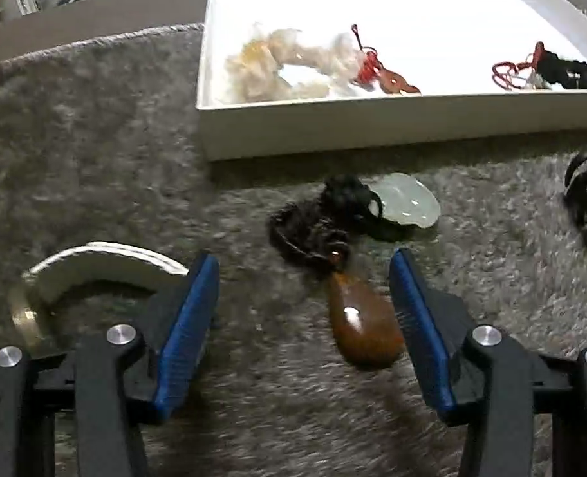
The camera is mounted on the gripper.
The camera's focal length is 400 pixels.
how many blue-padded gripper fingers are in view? two fingers
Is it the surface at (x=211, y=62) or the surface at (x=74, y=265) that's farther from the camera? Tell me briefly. It would be the surface at (x=211, y=62).
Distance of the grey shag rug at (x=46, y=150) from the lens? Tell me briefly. Its depth is about 20.2 cm.
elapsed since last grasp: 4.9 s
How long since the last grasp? It's been 4.9 s since the last grasp.
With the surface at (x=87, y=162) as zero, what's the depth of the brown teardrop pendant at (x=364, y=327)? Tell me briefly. Depth difference is -5.6 cm.
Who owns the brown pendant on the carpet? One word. Unknown
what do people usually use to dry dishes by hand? a dish towel
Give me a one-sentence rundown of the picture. A gripper with blue-padded fingers is over a grey carpet with a brown pendant on a dark cord, a pale green pendant and a white band, near a white tray holding more jewelry.
